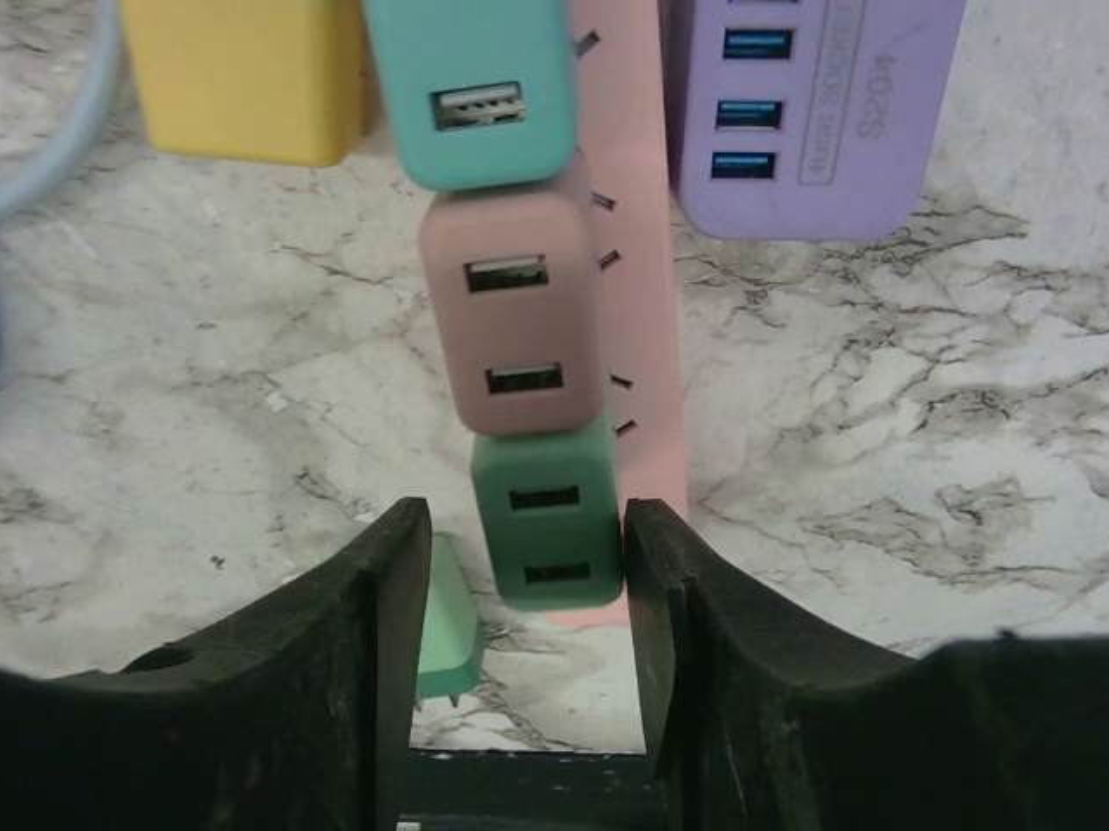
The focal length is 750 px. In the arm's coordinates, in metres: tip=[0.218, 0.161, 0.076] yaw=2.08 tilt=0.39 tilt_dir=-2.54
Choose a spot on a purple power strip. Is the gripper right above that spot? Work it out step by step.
Purple power strip: pixel (806, 78)
Where the gripper would land: (530, 513)
Offset right in the picture ≈ 0.051 m
Offset up in the picture ≈ 0.077 m
Picture right, in the arm's axes = (cos(yaw), sin(yaw)) = (cos(2.08), sin(2.08)) = (-0.487, 0.873)
Picture up, in the arm's axes = (-sin(yaw), cos(yaw)) = (-0.873, -0.487)
Move = offset right × picture right + offset up × picture up = 0.051 × (-0.487, 0.873) + 0.077 × (-0.873, -0.487) = (-0.092, 0.007) m
New position = tip + move = (0.218, 0.161) + (-0.092, 0.007) = (0.126, 0.168) m
Length of the move = √((-0.092)² + 0.007²) = 0.092 m
Lined up (within 0.02 m)? 0.092 ≥ 0.02, so no
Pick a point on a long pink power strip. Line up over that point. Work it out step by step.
Long pink power strip: pixel (654, 402)
Where the gripper would land: (530, 513)
Offset right in the picture ≈ 0.027 m
Offset up in the picture ≈ 0.007 m
Picture right, in the arm's axes = (cos(yaw), sin(yaw)) = (cos(2.08), sin(2.08)) = (-0.487, 0.873)
Picture up, in the arm's axes = (-sin(yaw), cos(yaw)) = (-0.873, -0.487)
Move = offset right × picture right + offset up × picture up = 0.027 × (-0.487, 0.873) + 0.007 × (-0.873, -0.487) = (-0.019, 0.020) m
New position = tip + move = (0.218, 0.161) + (-0.019, 0.020) = (0.199, 0.181) m
Length of the move = √((-0.019)² + 0.020²) = 0.028 m
Lined up to begin with (within 0.02 m)? 0.028 ≥ 0.02, so no
